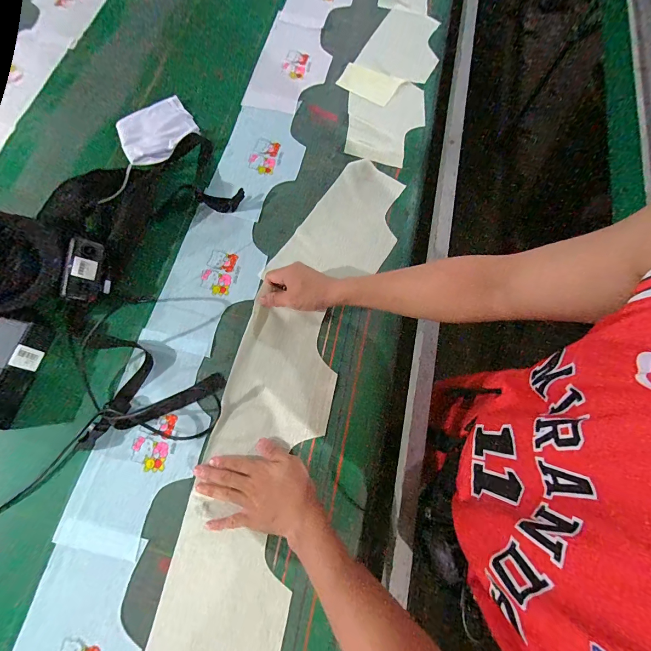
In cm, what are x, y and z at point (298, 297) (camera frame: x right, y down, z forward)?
(-4.3, -4.4, 52.6)

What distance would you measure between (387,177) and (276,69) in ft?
1.195

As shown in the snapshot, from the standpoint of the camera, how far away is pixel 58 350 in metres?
0.529

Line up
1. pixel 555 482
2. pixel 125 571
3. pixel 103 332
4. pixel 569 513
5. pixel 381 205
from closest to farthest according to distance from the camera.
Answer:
pixel 569 513, pixel 555 482, pixel 125 571, pixel 103 332, pixel 381 205

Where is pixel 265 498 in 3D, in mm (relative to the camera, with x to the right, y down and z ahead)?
(-80, 232, 447)

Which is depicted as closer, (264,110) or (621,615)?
(621,615)

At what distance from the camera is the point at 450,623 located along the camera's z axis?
36.1 centimetres

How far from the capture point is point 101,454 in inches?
19.29

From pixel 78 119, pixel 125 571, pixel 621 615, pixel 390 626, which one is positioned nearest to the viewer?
pixel 621 615

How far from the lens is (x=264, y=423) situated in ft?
1.680

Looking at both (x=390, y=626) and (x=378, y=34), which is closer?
(x=390, y=626)

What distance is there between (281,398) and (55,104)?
761 mm

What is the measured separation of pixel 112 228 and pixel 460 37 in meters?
0.863

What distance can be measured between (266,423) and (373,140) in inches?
23.15

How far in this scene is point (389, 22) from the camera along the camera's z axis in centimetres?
71.7

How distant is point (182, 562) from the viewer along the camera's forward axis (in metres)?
0.452

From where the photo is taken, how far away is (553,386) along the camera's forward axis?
0.303m

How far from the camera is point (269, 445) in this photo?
0.482 metres

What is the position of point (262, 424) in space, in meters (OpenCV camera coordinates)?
(-0.096, 0.151, 0.512)

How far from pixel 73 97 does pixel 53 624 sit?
3.037 feet

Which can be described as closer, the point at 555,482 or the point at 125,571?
the point at 555,482

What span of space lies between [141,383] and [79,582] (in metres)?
0.261

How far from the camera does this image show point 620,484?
21.4 centimetres
